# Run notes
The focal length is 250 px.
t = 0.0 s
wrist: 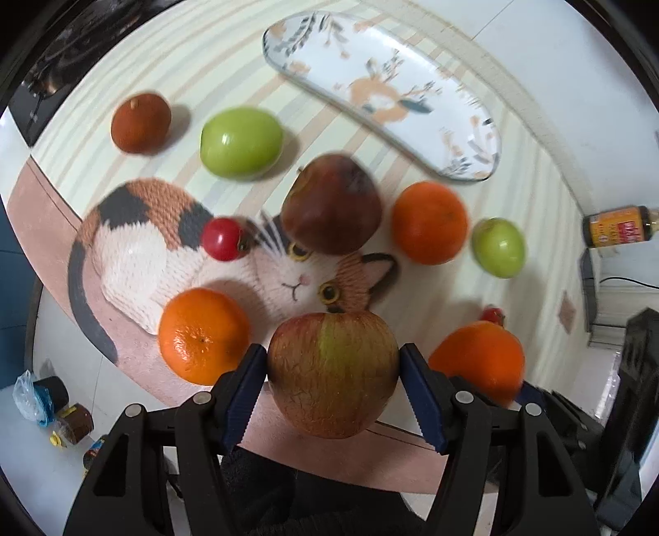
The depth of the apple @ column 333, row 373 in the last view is 0.097 metres.
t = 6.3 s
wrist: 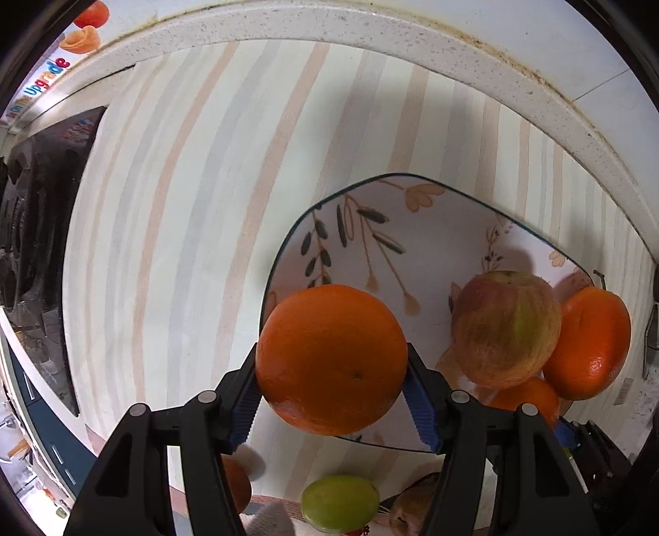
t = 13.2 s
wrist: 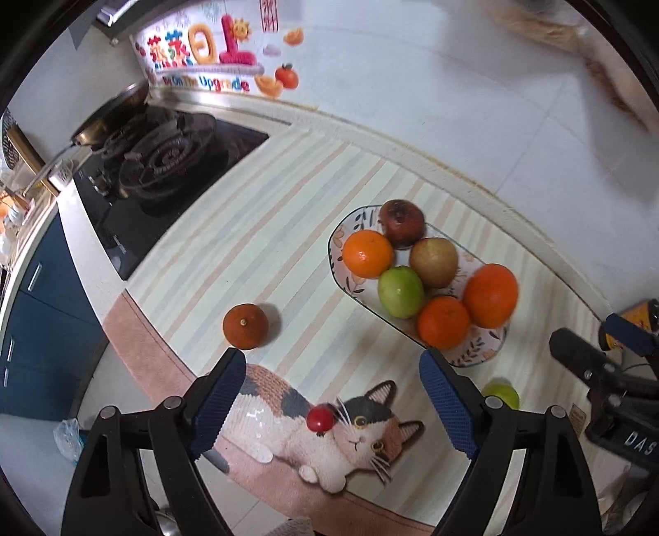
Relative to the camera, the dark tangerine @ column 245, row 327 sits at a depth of 0.260 metres.
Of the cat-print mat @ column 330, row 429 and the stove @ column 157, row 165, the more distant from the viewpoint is the stove.
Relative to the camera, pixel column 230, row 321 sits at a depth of 0.263 metres.
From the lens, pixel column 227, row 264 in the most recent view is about 0.347 metres away.
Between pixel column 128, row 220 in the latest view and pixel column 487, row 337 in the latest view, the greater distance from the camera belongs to pixel column 128, row 220 in the latest view.
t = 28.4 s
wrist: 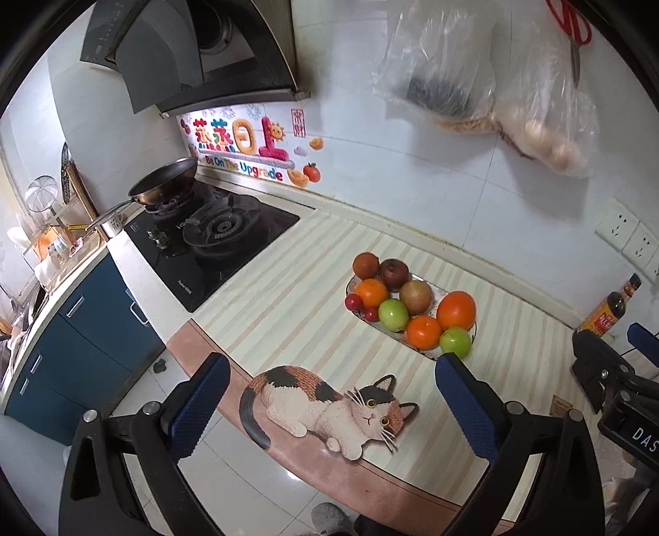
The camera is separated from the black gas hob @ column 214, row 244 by 0.605 metres.
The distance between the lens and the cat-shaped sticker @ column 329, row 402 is 0.392 metres.
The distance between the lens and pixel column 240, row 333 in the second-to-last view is 0.259 metres.
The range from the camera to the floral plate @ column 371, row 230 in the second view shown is 0.138 metres.
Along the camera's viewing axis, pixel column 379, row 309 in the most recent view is 0.449 metres out.
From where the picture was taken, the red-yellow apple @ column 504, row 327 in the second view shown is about 0.093 metres away.
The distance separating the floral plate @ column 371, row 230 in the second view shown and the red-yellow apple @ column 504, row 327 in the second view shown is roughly 0.087 metres.
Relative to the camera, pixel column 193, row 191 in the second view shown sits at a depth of 0.150 metres.
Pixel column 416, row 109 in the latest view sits 0.318 metres from the camera.
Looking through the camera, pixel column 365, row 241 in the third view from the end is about 0.140 metres away.
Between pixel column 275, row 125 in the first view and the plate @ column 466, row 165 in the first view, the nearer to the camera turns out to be pixel column 275, row 125 in the first view.
